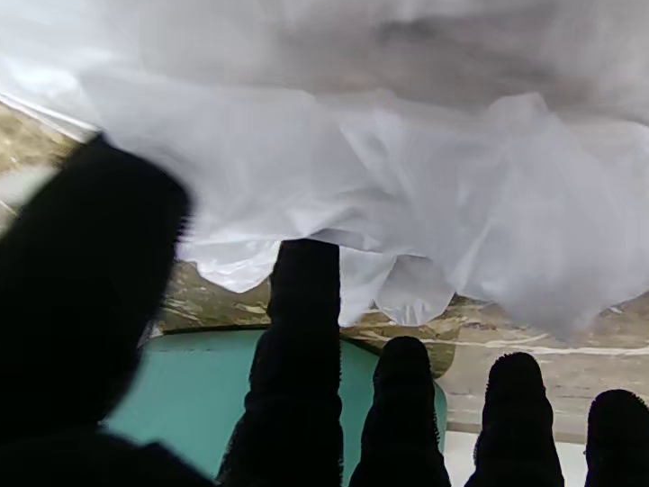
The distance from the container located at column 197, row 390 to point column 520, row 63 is two hundred sixty-eight millimetres.
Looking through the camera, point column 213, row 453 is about two hundred sixty-four millimetres away.
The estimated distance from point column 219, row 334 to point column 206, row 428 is sixty-one millimetres.
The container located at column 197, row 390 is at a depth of two hundred ninety-nine millimetres.
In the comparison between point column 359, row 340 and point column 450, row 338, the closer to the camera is point column 450, row 338.
